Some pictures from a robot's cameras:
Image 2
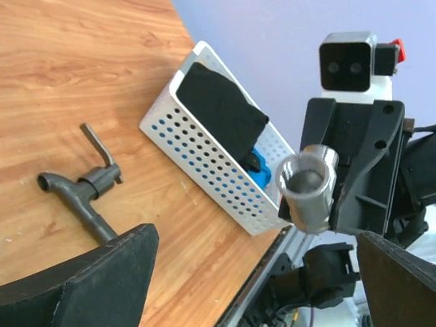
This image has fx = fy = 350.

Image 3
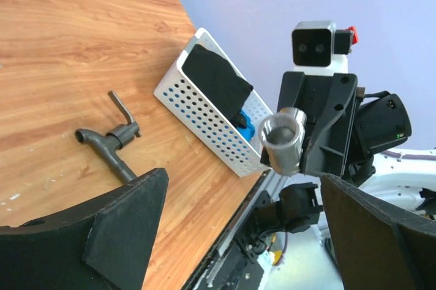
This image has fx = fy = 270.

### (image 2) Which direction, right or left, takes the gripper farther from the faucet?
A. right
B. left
A.

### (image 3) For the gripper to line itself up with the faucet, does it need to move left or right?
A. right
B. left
B.

